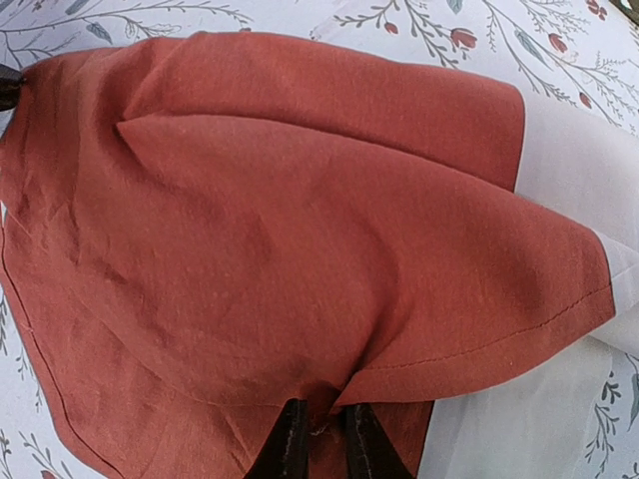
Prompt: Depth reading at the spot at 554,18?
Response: 0.116 meters

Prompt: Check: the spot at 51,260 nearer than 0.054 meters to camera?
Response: no

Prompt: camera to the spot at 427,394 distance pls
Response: 0.086 meters

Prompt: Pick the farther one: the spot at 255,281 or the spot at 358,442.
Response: the spot at 255,281

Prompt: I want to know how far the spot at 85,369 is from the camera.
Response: 0.095 meters

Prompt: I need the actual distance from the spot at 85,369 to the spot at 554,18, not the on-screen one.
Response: 0.254 meters

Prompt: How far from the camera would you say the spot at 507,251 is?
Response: 0.079 meters

